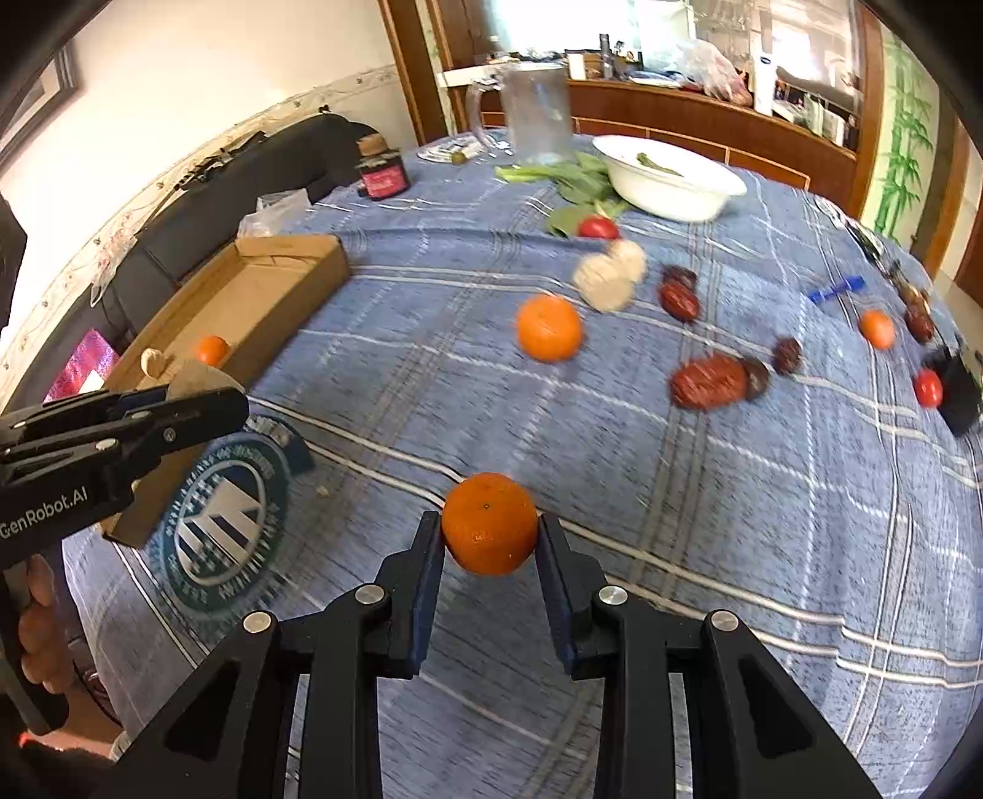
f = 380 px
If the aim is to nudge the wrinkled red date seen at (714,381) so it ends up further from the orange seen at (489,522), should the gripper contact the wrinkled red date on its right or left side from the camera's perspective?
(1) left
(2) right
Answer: 1
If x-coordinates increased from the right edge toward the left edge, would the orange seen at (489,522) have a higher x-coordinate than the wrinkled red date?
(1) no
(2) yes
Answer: 2
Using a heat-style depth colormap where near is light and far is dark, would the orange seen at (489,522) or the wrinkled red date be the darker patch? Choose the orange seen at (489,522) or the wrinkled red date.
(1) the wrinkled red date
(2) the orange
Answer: 1
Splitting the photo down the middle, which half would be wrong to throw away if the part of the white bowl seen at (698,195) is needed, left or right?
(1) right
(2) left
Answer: 1
